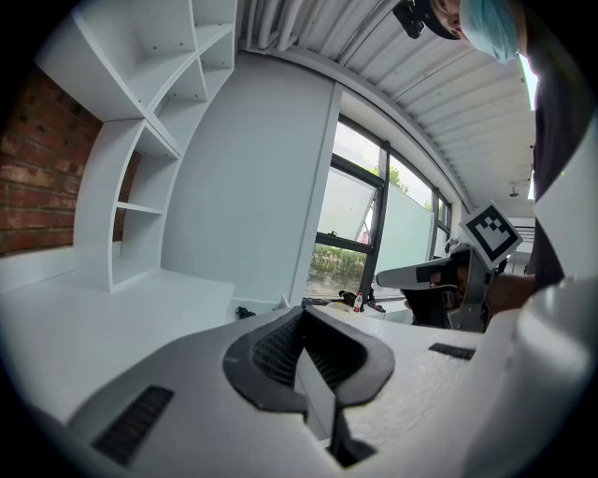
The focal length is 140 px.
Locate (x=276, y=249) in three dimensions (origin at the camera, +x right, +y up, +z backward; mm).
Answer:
(-172, -78, -974)

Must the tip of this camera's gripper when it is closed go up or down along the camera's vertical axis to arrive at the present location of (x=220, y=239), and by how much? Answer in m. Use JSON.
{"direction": "up", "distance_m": 0.048}

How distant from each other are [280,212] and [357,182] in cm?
111.9

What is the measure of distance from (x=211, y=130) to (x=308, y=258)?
3.880 feet

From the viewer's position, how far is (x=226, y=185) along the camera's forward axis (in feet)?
2.723

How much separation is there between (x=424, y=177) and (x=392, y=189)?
1.147 metres

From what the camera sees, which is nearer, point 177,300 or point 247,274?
point 177,300

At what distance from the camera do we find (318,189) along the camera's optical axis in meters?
1.051

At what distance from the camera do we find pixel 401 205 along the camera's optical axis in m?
1.862

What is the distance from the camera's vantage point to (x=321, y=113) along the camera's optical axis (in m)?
1.029

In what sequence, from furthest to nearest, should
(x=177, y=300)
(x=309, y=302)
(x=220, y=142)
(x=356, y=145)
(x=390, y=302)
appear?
(x=390, y=302) → (x=356, y=145) → (x=309, y=302) → (x=220, y=142) → (x=177, y=300)

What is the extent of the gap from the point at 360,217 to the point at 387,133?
128.9cm

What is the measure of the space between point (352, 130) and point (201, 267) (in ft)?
7.246

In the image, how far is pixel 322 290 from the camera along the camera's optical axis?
157.3cm

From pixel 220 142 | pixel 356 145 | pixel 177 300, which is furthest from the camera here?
pixel 356 145

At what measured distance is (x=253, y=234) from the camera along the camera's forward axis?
3.000 feet

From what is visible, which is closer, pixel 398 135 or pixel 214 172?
pixel 214 172

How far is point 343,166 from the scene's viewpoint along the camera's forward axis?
140.4 cm

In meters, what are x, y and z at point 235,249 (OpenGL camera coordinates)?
(-0.427, -0.073, -0.880)

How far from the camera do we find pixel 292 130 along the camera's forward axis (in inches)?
37.57

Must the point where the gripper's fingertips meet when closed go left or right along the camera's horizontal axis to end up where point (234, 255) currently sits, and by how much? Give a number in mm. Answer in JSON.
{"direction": "left", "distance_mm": 442}

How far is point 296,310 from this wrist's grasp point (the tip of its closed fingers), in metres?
0.015

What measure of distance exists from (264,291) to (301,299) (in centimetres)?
28.8

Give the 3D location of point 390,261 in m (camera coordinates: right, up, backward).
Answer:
(1.294, -0.338, -1.837)

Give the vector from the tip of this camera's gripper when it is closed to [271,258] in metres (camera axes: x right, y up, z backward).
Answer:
(-0.212, -0.083, -0.856)

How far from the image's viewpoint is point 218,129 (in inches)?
30.22

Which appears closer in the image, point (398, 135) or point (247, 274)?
point (247, 274)
